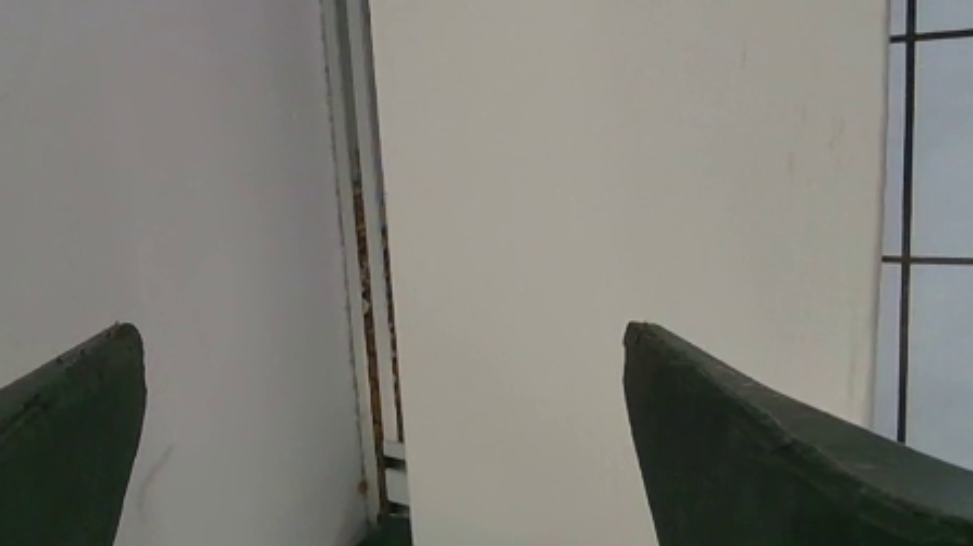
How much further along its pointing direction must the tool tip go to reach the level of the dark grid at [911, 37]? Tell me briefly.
Something like 16.9 centimetres.
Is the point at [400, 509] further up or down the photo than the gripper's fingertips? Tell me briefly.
The point at [400, 509] is further down in the photo.
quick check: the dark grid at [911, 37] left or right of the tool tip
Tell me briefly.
The answer is right.
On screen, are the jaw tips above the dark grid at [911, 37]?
No.
